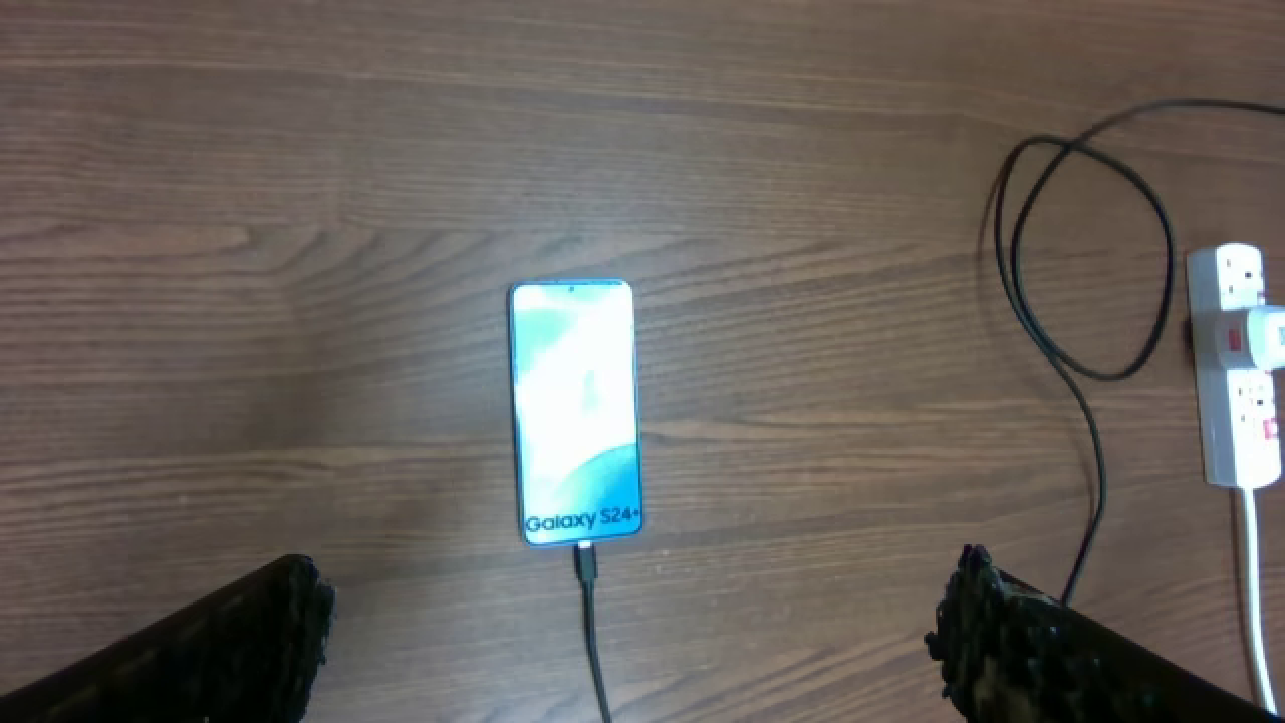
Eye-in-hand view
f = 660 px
(1) Which side edge of the image does the socket fail to be nearer to than the phone, right or left?
Solution: left
(2) Is it wrong to say that the phone sits right of the socket from the camera's point of view?
Solution: yes
